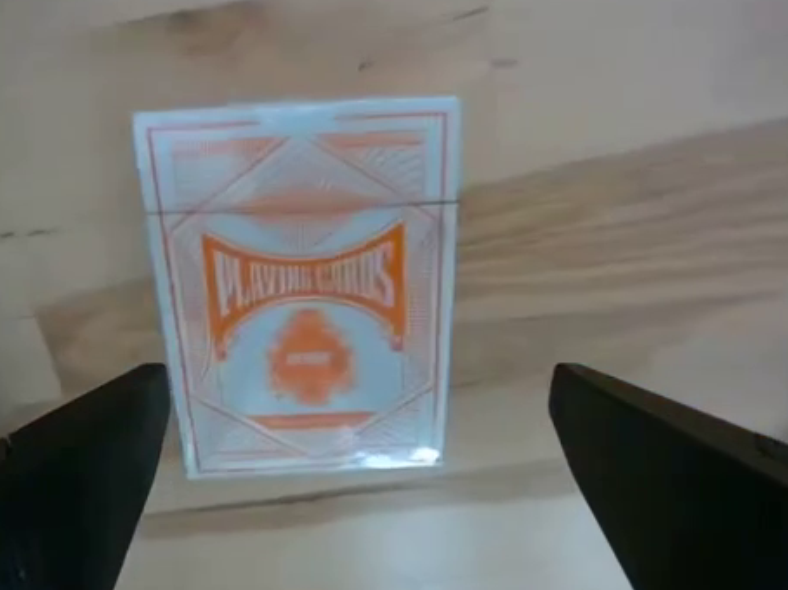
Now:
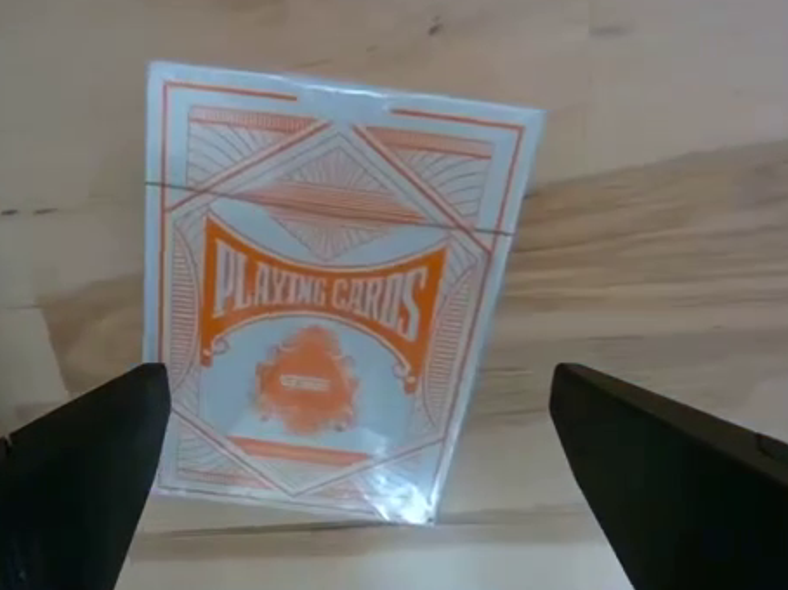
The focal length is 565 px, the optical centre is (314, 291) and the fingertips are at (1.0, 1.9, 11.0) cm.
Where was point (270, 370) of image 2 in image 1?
[276, 353]
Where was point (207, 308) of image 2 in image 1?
[214, 308]
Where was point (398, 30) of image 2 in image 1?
[335, 68]
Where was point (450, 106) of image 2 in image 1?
[383, 106]
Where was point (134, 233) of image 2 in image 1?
[133, 251]
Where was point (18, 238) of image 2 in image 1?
[14, 258]
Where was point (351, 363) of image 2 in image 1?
[343, 334]
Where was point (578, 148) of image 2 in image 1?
[491, 155]
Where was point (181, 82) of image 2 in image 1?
[162, 126]
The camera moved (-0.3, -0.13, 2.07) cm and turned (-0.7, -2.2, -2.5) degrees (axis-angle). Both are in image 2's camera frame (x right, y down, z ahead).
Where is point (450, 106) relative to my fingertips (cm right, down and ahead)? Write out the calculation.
Match in image 1: (383, 106)
Lens distortion: small
Without the rotation = (383, 106) rotated by (0.7, 2.2, 2.5) degrees = (414, 101)
Shift in x = 414 - 450 = -36 px
Pixels from centre = 414 - 314 = 100 px
Depth = (focal length × move right - pixels from centre × move ahead) / shift = (565 × (-0.3) - 100 × 2.07) / (-36) = (-169.5 - 207) / (-36) = -376.5 / (-36) = 10.5 cm
Right of the camera = (x - centre x) × depth / focal length = (450 - 314) × 10.5 / 565 = 2.5 cm
Down from the camera = (y - centre y) × depth / focal length = (106 - 291) × 10.5 / 565 = -3.4 cm
From the fingertips = (right, down, depth) - fingertips = (2.5, -3.4, 10.5) - (1.0, 1.9, 11.0) = (1.5, -5.3, -0.5) cm
If I closed now, would that point be between the fingertips? no
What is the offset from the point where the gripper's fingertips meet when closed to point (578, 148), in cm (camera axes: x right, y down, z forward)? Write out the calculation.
Match in image 1: (491, 155)
Lens distortion: small
Without the rotation = (491, 155) rotated by (0.7, 2.2, 2.5) degrees = (522, 154)
Shift in x = 522 - 578 = -56 px
Pixels from centre = 522 - 314 = 208 px
Depth = (focal length × move right - pixels from centre × move ahead) / shift = (565 × (-0.3) - 208 × 2.07) / (-56) = (-169.5 - 430.56) / (-56) = -600.06 / (-56) = 10.7 cm
Right of the camera = (x - centre x) × depth / focal length = (578 - 314) × 10.7 / 565 = 5.0 cm
Down from the camera = (y - centre y) × depth / focal length = (148 - 291) × 10.7 / 565 = -2.7 cm
From the fingertips = (right, down, depth) - fingertips = (5.0, -2.7, 10.7) - (1.0, 1.9, 11.0) = (4.0, -4.6, -0.3) cm
If I closed now, would that point be between the fingertips? no
